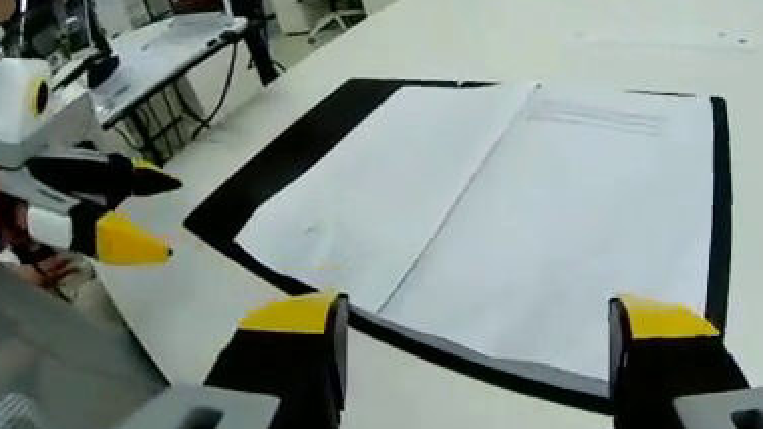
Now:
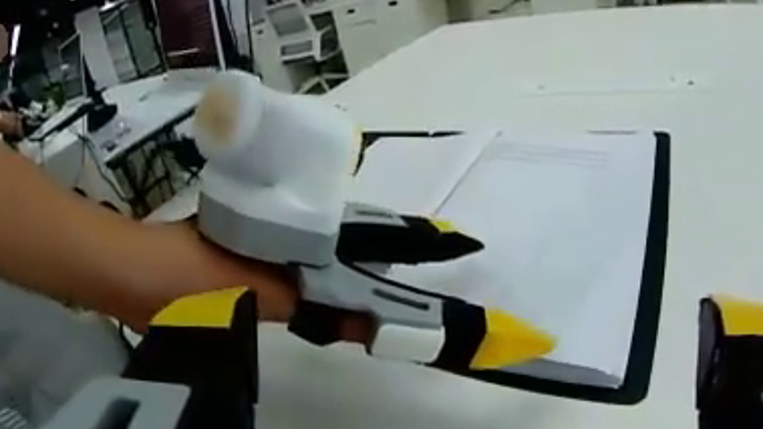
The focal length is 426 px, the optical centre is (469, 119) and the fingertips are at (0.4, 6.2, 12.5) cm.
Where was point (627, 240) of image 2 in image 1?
[690, 217]
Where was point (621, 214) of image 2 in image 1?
[681, 187]
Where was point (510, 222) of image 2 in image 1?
[560, 195]
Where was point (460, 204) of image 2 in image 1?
[502, 167]
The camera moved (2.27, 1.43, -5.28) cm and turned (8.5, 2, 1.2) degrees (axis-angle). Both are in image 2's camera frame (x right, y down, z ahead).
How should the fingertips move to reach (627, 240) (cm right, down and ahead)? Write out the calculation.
In image 1: (690, 217)
Lens distortion: too large to triangulate
Depth ≈ 29.2 cm
Right of the camera ≈ 11.7 cm
Down from the camera ≈ 9.0 cm
From the fingertips = (right, down, depth) - fingertips = (11.7, 9.0, 29.2) - (0.4, 6.2, 12.5) = (11.3, 2.8, 16.7) cm
Is that point where the fingertips would close? no
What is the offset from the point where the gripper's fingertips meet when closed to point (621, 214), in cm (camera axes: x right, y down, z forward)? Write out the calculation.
In image 1: (681, 187)
Lens distortion: too large to triangulate
Depth ≈ 32.3 cm
Right of the camera ≈ 12.3 cm
Down from the camera ≈ 7.7 cm
From the fingertips = (right, down, depth) - fingertips = (12.3, 7.7, 32.3) - (0.4, 6.2, 12.5) = (11.9, 1.5, 19.8) cm
Is that point where the fingertips would close? no
